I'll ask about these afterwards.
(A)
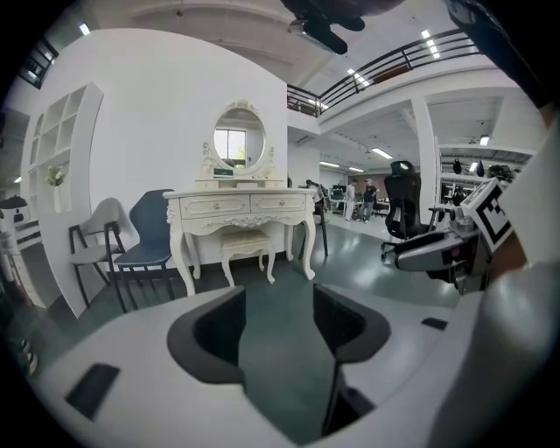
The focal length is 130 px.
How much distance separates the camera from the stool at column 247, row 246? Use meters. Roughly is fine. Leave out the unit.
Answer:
0.89
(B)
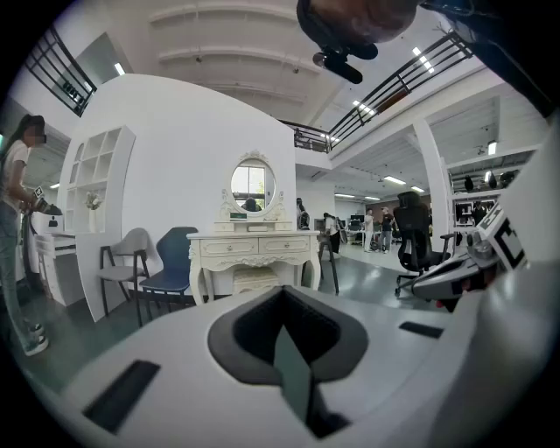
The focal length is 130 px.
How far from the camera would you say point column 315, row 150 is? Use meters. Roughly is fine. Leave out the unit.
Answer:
3.42
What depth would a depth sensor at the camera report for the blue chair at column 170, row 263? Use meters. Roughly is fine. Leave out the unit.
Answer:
0.98
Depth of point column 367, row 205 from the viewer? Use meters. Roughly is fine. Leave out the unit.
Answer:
5.28
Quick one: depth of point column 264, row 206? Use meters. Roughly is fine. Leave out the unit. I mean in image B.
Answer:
1.32
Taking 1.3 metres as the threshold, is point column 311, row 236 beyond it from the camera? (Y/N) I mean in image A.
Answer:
N.
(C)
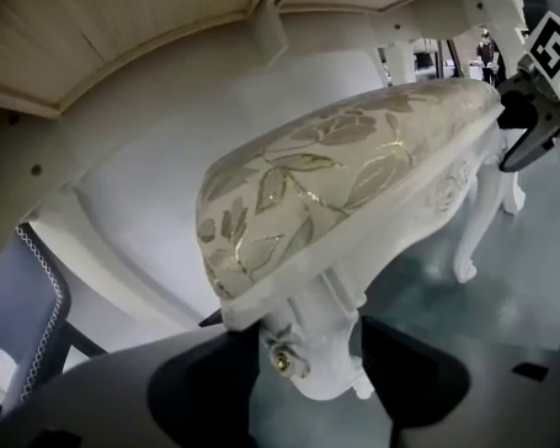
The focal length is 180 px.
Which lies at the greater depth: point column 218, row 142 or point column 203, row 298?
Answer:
point column 203, row 298
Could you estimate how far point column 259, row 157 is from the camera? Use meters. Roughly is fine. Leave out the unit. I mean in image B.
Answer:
1.26
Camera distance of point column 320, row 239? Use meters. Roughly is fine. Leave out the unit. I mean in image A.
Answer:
2.16
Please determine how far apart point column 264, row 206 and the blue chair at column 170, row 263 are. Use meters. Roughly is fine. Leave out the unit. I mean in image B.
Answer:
1.06
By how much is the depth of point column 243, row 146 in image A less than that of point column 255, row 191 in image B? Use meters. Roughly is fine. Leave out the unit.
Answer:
0.27
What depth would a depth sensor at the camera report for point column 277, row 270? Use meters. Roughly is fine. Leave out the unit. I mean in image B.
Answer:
1.38
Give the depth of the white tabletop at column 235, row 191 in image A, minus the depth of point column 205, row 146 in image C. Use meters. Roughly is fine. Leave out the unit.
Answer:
0.35
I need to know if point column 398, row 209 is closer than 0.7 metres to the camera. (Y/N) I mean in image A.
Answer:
N.
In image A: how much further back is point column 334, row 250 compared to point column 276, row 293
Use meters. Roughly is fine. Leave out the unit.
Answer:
0.75
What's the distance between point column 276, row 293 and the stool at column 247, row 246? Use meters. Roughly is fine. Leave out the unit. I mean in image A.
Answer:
0.43
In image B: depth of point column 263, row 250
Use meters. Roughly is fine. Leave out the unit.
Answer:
0.93
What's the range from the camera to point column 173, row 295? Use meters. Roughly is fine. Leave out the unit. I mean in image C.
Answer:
0.41
